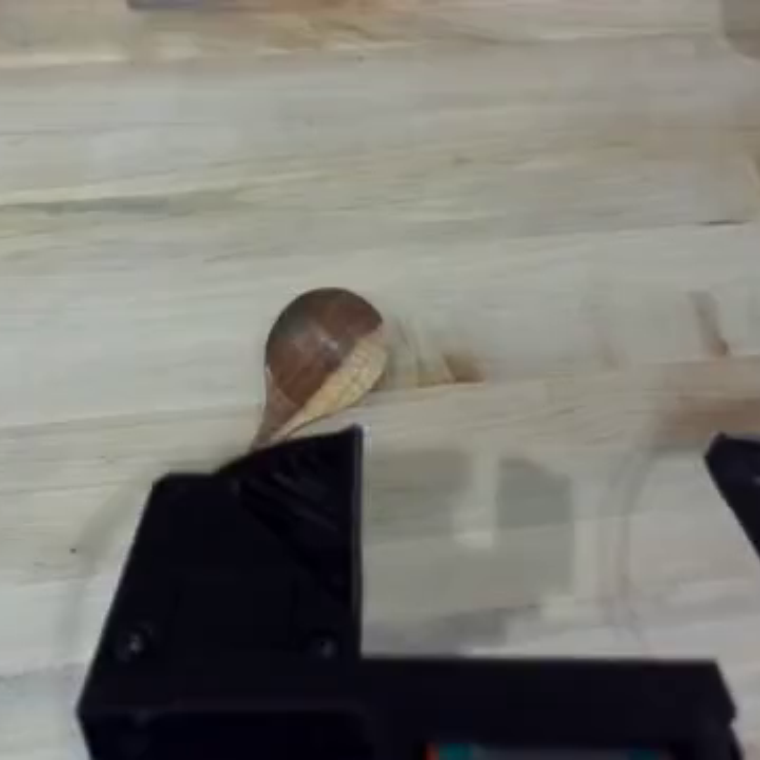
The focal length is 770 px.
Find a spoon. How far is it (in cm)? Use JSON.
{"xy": [326, 351], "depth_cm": 46.5}
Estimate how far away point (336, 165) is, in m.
0.50
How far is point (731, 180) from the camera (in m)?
0.52
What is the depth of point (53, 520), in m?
0.45
